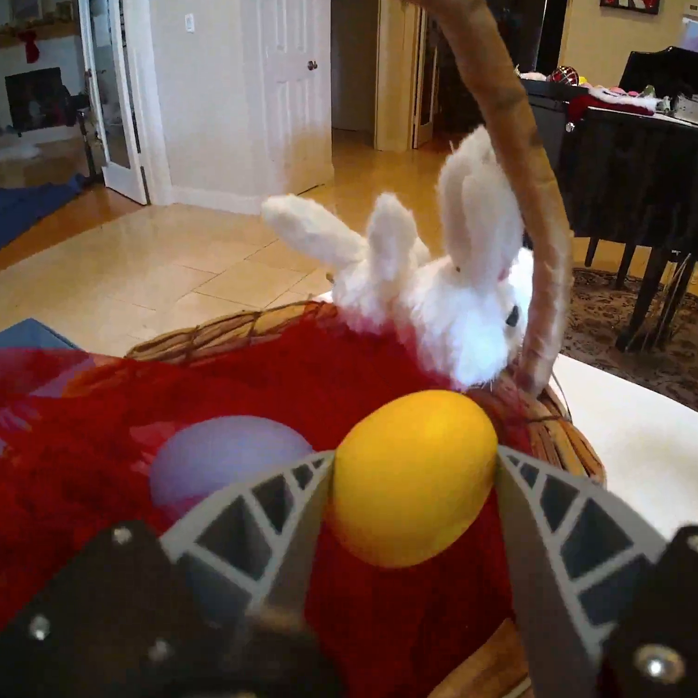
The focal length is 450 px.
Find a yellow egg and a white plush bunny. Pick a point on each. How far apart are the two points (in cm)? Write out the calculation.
Yellow egg: at (414, 466), depth ≈ 11.1 cm
White plush bunny: at (372, 267), depth ≈ 19.6 cm
Gap across the image ≈ 6.4 cm
Depth gap = 19.6 − 11.1 = 8.5 cm
Distance = √(gap across the image² + depth gap²) = √(6.4² + 8.5²) = 10.6 cm
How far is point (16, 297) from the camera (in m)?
1.93
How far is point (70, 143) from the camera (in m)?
3.75
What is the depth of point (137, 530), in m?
0.07
